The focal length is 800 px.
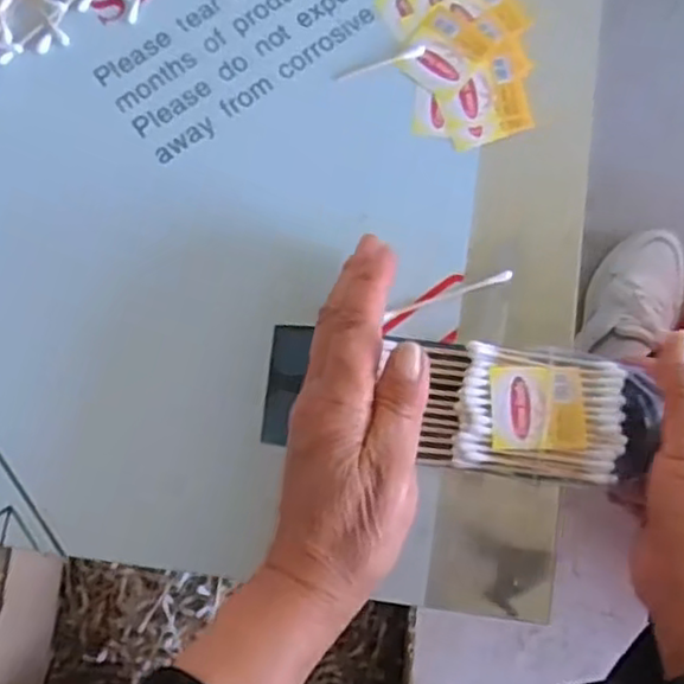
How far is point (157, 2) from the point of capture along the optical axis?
0.441 meters

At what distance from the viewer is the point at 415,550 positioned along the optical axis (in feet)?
1.241

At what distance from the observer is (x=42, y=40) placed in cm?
43.5

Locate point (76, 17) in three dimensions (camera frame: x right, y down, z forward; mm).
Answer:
(-143, -175, 440)

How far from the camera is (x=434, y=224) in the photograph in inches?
16.46

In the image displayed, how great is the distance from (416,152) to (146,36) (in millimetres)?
159

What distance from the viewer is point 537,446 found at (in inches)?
14.52

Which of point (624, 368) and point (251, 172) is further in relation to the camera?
point (251, 172)

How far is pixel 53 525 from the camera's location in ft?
1.254

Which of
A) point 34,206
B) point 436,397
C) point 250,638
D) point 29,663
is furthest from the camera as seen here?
point 29,663

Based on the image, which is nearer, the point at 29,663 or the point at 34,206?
the point at 34,206

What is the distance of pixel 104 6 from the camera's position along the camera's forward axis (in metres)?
0.444

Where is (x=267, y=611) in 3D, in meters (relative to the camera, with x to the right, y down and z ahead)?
(-0.028, 0.103, 0.308)

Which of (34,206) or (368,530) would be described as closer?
(368,530)

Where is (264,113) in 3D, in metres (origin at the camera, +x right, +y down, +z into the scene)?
(-0.040, -0.120, 0.426)

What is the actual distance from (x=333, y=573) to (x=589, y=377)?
157 mm

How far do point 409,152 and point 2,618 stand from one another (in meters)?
0.545

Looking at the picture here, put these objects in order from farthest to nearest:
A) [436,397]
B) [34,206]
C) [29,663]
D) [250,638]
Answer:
[29,663] > [34,206] > [436,397] > [250,638]

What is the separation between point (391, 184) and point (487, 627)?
0.554 metres

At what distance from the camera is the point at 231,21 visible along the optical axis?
437 millimetres

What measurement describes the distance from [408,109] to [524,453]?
0.188 m

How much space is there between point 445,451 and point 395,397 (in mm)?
67

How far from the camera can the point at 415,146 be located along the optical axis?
42.0cm
